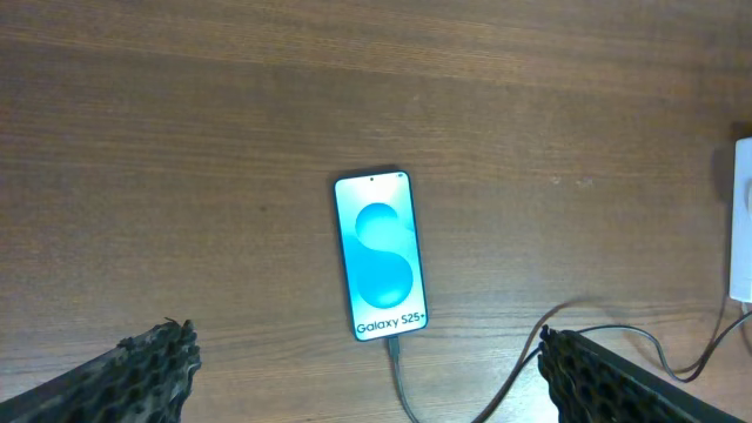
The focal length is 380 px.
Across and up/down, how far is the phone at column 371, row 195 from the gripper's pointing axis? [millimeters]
It's 4 mm to the left and 73 mm down in the gripper's frame.

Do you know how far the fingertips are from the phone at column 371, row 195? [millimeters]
272 mm in a straight line.

